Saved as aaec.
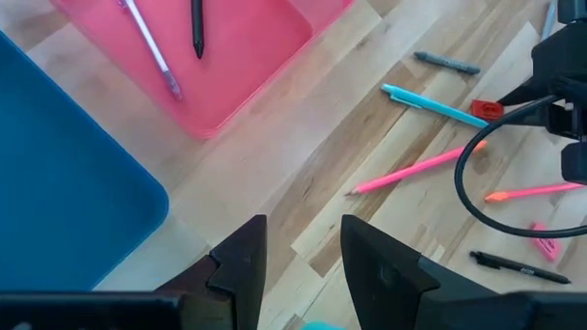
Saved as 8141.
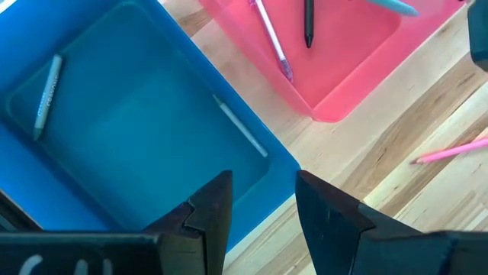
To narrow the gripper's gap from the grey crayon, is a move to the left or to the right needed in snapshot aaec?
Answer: right
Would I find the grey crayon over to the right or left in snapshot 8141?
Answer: left
